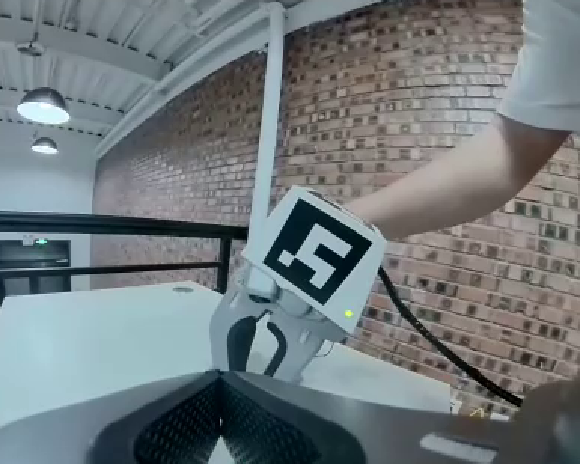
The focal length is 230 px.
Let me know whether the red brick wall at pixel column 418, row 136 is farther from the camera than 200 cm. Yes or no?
No
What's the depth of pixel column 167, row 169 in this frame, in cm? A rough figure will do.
Close to 218 cm.
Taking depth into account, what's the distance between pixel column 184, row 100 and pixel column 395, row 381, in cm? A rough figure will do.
I get 272 cm.
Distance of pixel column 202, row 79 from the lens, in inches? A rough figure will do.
Maybe 76 in.
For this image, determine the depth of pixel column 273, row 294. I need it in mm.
It's 164 mm away.
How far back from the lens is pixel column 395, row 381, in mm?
Close to 373 mm.
